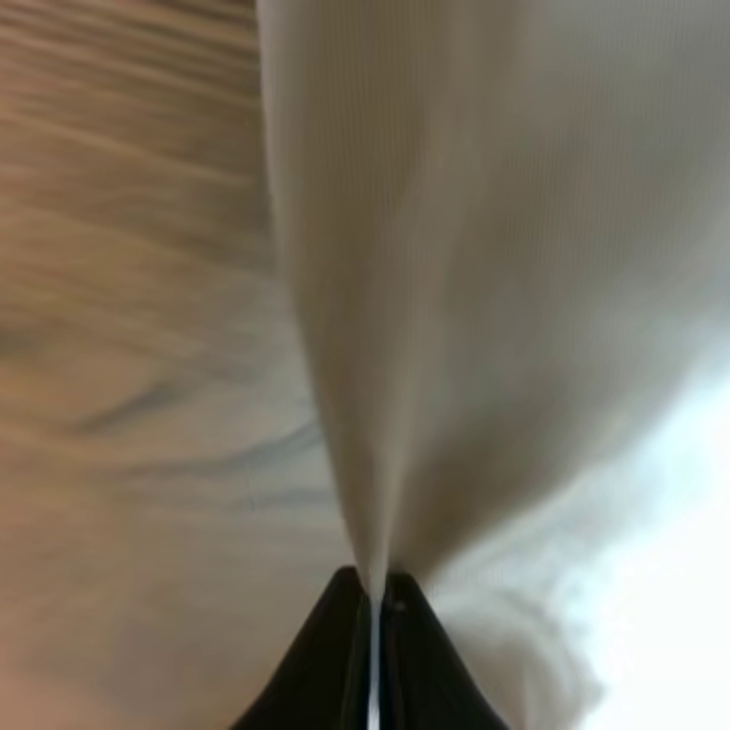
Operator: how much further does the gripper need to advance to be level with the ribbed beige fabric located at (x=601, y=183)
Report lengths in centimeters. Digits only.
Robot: 3.2
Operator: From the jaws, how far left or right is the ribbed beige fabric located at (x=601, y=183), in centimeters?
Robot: 3.5 right
